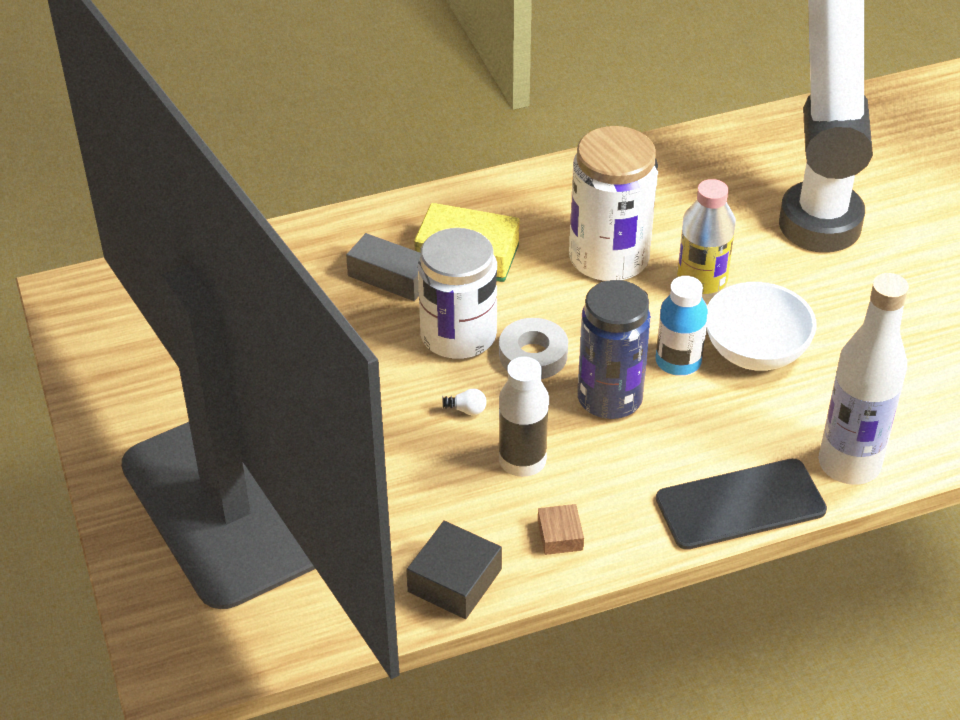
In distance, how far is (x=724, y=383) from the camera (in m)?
1.702

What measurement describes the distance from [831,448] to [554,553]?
280 mm

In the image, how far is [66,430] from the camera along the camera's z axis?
1.662 metres

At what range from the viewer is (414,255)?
178.9 cm

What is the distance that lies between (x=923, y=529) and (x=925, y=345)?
0.790m

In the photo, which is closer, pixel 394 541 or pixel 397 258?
pixel 394 541

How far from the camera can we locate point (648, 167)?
1712 mm

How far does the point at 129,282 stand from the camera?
5.435 ft

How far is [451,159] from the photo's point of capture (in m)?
3.056

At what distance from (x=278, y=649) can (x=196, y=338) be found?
0.289 meters

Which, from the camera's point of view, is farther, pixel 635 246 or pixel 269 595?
pixel 635 246

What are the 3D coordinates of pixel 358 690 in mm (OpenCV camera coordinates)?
(-162, 442, 2274)

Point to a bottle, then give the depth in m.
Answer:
[866,388], 1.517 m

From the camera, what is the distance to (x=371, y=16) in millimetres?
3369

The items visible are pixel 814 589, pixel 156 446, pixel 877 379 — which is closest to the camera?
pixel 877 379

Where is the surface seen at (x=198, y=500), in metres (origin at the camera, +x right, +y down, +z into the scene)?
(-0.262, 0.131, 1.586)

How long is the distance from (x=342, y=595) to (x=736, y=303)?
572mm

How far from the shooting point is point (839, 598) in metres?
2.376
